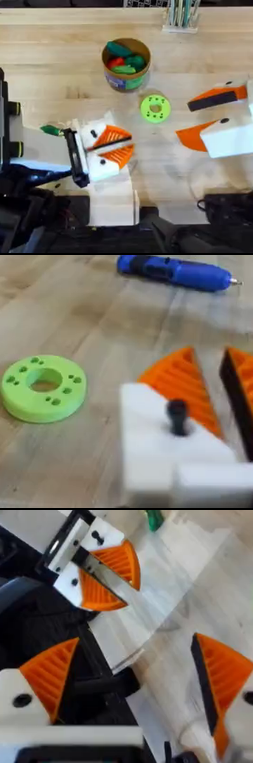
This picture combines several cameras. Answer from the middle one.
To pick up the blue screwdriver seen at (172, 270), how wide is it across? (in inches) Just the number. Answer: 1.8
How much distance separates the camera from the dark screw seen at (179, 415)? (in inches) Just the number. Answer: 4.2
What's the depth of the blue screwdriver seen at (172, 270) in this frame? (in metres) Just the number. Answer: 0.616
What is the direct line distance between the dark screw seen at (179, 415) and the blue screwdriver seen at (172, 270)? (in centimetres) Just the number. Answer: 53.4
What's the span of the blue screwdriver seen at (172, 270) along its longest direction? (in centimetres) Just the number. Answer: 24.0
